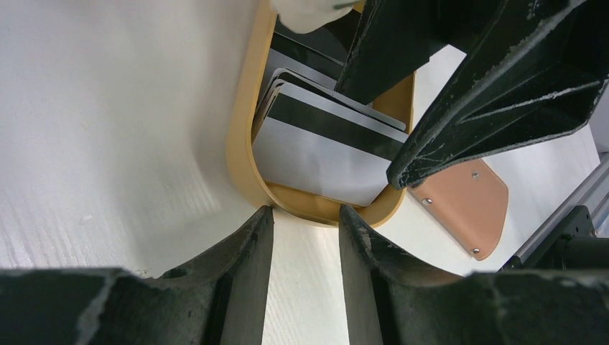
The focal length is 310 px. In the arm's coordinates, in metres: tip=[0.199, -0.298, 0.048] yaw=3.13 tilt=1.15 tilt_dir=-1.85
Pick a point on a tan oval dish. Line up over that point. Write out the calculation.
Tan oval dish: pixel (240, 144)
Spot straight below the gripper: (301, 212)
Offset right in the picture ~ -0.031 m
Offset up in the picture ~ 0.031 m
Picture right, in the arm's axes = (cos(yaw), sin(yaw)) = (cos(3.13), sin(3.13)) = (-1.000, 0.012)
Picture up, in the arm's axes = (-sin(yaw), cos(yaw)) = (-0.012, -1.000)
Move = offset right * picture right + offset up * picture up = -0.031 * (-1.000, 0.012) + 0.031 * (-0.012, -1.000) = (0.031, -0.031) m
Goal = tip + move = (0.199, -0.298) + (0.031, -0.031) = (0.230, -0.329) m
Length of the move = sqrt(0.031**2 + (-0.031)**2) = 0.044 m
Lined up before moving (within 0.02 m)? 0.044 >= 0.02, so no
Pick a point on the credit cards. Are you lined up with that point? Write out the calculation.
Credit cards: pixel (323, 154)
Spot straight below the gripper: (301, 212)
Offset right in the picture ~ 0.016 m
Offset up in the picture ~ 0.032 m
Picture right, in the arm's axes = (cos(yaw), sin(yaw)) = (cos(3.13), sin(3.13)) = (-1.000, 0.012)
Picture up, in the arm's axes = (-sin(yaw), cos(yaw)) = (-0.012, -1.000)
Move = offset right * picture right + offset up * picture up = 0.016 * (-1.000, 0.012) + 0.032 * (-0.012, -1.000) = (-0.016, -0.032) m
Goal = tip + move = (0.199, -0.298) + (-0.016, -0.032) = (0.183, -0.330) m
Length of the move = sqrt((-0.016)**2 + (-0.032)**2) = 0.036 m
Lined up (within 0.02 m)? 0.036 >= 0.02, so no
